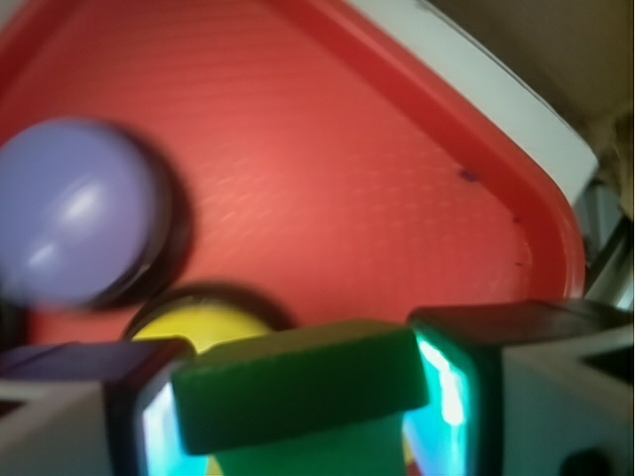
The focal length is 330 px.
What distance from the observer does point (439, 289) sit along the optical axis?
15.2cm

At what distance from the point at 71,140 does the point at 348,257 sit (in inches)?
4.74

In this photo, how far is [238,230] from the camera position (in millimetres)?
149

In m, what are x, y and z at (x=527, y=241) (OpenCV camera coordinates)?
(0.110, -0.001, 0.155)

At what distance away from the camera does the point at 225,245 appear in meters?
0.15

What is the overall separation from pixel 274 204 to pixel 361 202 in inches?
1.59

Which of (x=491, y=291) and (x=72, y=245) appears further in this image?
(x=491, y=291)

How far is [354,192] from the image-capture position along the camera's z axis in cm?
15.2

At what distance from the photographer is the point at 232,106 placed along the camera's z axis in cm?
15.1

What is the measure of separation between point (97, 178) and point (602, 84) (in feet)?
0.74

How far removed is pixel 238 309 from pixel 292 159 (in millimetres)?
73

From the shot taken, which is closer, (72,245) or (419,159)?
(72,245)

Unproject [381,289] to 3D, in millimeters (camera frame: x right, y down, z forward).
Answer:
(37, 21, 151)

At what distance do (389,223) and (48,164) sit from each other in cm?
14.0

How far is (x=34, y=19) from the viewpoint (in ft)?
0.44

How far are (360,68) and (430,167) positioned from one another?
0.184 ft

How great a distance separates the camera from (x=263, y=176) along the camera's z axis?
150mm

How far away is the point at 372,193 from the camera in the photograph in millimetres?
152

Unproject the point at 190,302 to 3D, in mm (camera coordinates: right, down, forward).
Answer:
(-41, 22, 120)

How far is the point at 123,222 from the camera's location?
4.59 inches

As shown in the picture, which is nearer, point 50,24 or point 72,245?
point 72,245
